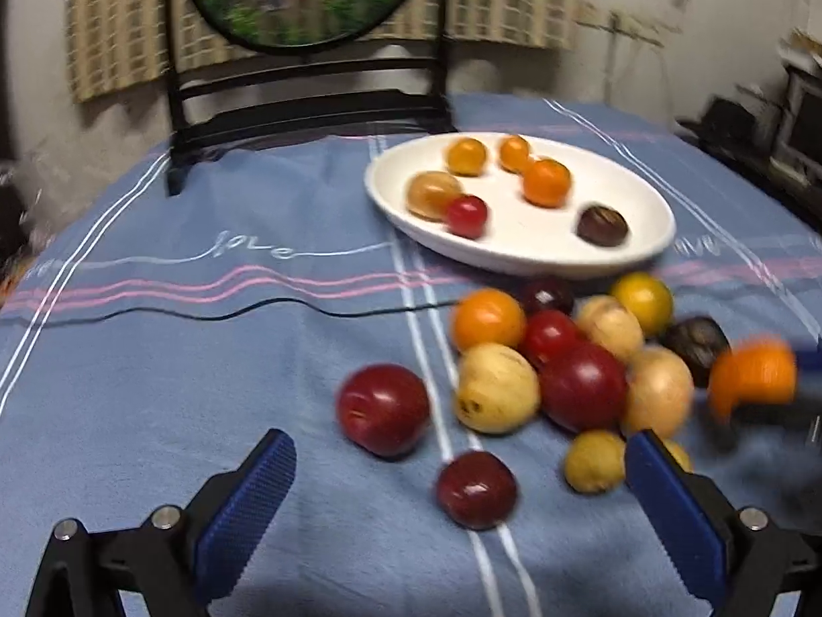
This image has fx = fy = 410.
If this photo were mirrored top-to-bottom, would the dark brown fruit located at x=602, y=225 appear on the right or left of the red fruit located at x=382, y=407?
(a) right
(b) left
=> (a) right
Suppose someone rolled the dark brown fruit located at x=602, y=225 directly at the red fruit located at x=382, y=407. Would it head toward the right or left of the photo?
(a) right
(b) left
=> (b) left
